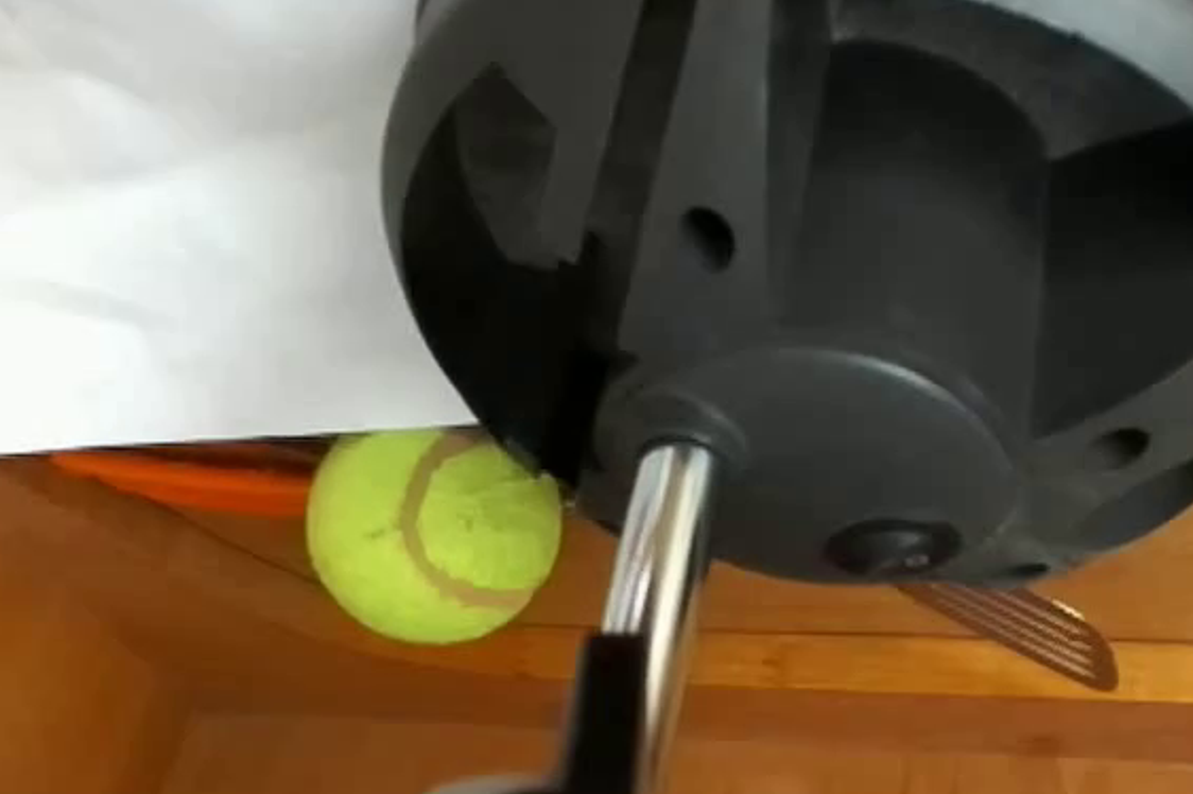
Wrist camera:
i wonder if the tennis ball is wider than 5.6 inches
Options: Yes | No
No
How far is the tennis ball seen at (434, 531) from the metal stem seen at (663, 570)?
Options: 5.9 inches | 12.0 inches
5.9 inches
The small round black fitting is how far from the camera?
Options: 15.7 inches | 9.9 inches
9.9 inches
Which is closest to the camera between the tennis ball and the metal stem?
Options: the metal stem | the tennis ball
the metal stem
